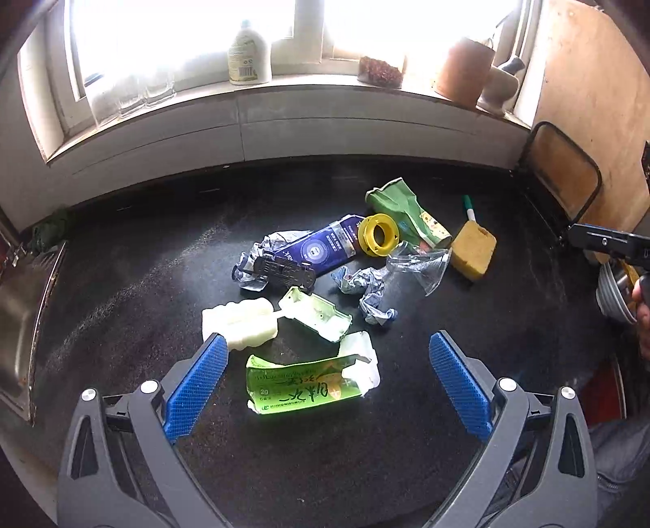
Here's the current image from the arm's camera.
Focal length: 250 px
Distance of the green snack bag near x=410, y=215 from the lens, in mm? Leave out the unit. 340
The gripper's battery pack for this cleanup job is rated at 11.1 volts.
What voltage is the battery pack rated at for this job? It is rated at 11.1 volts.
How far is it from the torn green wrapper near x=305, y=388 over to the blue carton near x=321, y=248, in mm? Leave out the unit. 173
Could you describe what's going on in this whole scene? A gripper with two jaws is held over a dark kitchen counter strewn with wrappers, packaging and other small items. Behind the counter is a bright window with a few containers on its sill, and part of a metal sink shows on the left.
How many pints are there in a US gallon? There are eight pints in a US gallon.
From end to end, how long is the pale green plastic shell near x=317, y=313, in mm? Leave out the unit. 78
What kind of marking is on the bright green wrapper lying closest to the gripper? It has printed writing in Asian-style characters on it.
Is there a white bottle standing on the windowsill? Yes, a white bottle with a label is standing on the sill.
